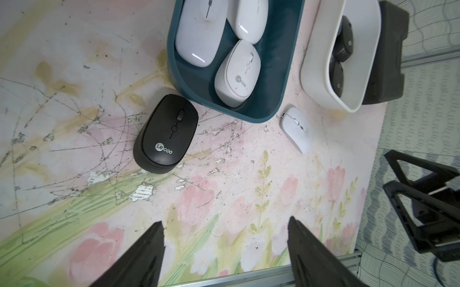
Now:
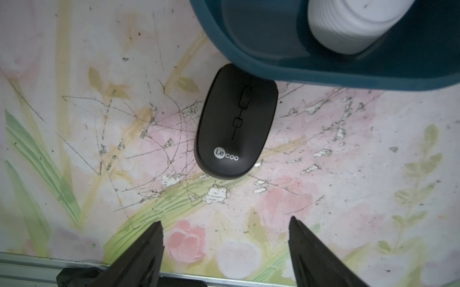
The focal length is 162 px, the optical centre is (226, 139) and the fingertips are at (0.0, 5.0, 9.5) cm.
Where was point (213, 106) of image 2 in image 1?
[159, 115]
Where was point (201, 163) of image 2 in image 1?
[140, 156]
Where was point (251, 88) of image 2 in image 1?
[184, 111]
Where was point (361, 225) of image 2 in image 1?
[241, 212]
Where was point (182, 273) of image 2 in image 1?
out of view
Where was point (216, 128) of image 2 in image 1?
[159, 129]
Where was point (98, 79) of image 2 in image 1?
[48, 73]
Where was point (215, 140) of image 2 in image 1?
[157, 138]
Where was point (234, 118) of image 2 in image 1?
[172, 125]
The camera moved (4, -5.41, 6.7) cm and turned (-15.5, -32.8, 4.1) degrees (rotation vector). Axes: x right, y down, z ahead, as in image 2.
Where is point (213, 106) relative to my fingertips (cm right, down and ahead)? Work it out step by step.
Match in image 1: (159, 115)
Lens distortion: small
Corrected for the turn = (159, 115) rotated by (15.5, 32.8, -4.1) degrees = (252, 71)
Disparity in x = 252 - 213 = 39 px
Pixels from centre = 252 - 226 = 26 px
Depth = (focal length * move right - pixels from centre * move ahead) / disparity = (162 * 4 - 26 * 6.7) / 39 = (648 - 174.2) / 39 = 473.8 / 39 = 12.1 cm
Right of the camera = (x - centre x) * depth / focal length = (213 - 226) * 12.1 / 162 = -1.0 cm
Down from the camera = (y - centre y) * depth / focal length = (106 - 139) * 12.1 / 162 = -2.5 cm
Offset = (right, down, depth) - fingertips = (-1.0, -2.5, 12.1) - (0.0, 5.0, 9.5) = (-1.0, -7.5, 2.6) cm
Between the fingers? no
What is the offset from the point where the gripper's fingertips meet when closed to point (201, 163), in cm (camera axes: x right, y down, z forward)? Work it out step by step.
Match in image 1: (140, 156)
Lens distortion: small
Corrected for the turn = (140, 156) rotated by (15.5, 32.8, -4.1) degrees = (240, 114)
Disparity in y = 114 - 163 = -49 px
Pixels from centre = 114 - 139 = -25 px
Depth = (focal length * move down - pixels from centre * move ahead) / disparity = (162 * (-5.41) - (-25) * 6.7) / (-49) = (-876.42 - (-167.5)) / (-49) = -708.92 / (-49) = 14.5 cm
Right of the camera: about -2.3 cm
Down from the camera: about 2.0 cm
Offset = (right, down, depth) - fingertips = (-2.3, 2.0, 14.5) - (0.0, 5.0, 9.5) = (-2.3, -3.0, 5.0) cm
Between the fingers? no
